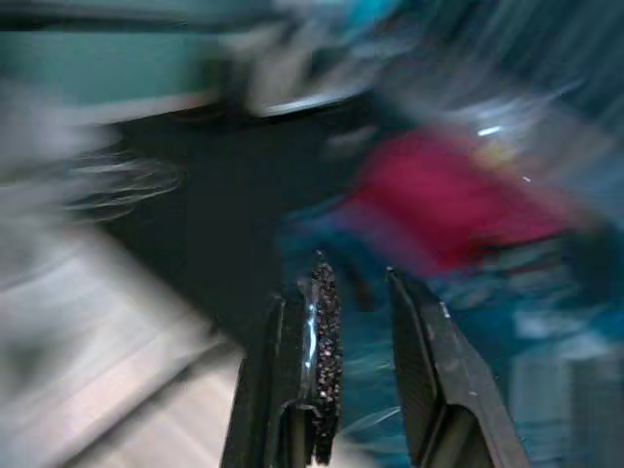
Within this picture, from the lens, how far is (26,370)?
826 millimetres

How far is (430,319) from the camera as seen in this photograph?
84 mm

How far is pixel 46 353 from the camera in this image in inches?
33.68

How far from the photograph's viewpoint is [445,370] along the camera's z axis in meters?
0.072

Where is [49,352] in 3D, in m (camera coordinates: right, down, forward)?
(-0.568, 0.261, 0.858)

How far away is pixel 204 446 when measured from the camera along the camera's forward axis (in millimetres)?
816

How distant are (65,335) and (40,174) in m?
0.371

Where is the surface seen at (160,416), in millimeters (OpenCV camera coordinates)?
(-318, 388, 831)

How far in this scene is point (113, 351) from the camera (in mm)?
896

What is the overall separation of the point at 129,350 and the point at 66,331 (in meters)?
0.144

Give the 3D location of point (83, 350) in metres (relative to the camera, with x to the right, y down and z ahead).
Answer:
(-0.505, 0.263, 0.877)

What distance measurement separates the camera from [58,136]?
2.949 ft

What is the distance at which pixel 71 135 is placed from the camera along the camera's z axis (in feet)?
3.011

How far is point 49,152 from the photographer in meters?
0.873
